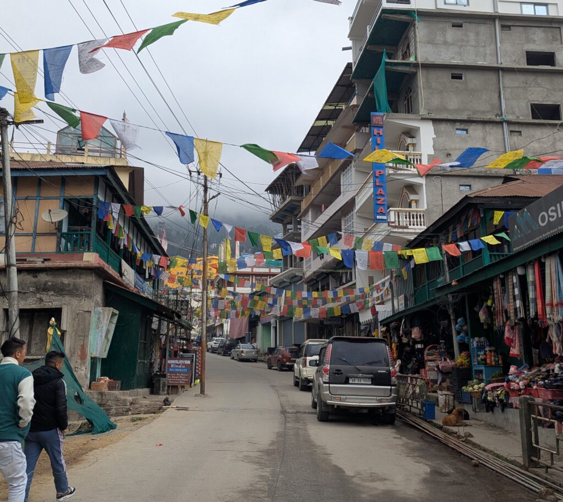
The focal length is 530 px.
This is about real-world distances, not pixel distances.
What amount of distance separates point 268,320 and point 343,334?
22.6 m

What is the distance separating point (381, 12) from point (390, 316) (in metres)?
16.6

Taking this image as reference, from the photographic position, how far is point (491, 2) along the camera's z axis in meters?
30.5

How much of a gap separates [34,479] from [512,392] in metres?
9.24

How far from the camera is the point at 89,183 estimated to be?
1769 centimetres

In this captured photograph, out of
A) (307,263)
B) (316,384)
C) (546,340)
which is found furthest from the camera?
(307,263)

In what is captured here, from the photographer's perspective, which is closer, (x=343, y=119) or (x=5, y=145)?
(x=5, y=145)

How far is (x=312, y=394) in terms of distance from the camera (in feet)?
52.1

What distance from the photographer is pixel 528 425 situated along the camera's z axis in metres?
7.74

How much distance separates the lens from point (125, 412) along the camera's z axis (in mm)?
15562

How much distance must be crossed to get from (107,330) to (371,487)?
39.0 feet

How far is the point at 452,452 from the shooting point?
31.9 ft

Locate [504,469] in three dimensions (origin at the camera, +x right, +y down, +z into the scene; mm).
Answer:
(3322, 3257, 7945)

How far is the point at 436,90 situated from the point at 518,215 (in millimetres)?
19650

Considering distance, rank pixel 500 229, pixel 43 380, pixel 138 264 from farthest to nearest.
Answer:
pixel 138 264, pixel 500 229, pixel 43 380

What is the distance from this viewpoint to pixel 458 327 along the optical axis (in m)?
16.6

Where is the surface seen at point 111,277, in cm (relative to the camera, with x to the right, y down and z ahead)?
(-567, 87, 1781)

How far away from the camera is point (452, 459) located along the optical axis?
904cm

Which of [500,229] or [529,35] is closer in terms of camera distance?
[500,229]

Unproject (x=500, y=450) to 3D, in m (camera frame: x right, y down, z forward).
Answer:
(3.86, 3.51, 9.42)

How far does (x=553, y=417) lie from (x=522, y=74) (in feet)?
85.3

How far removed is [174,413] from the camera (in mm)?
14891
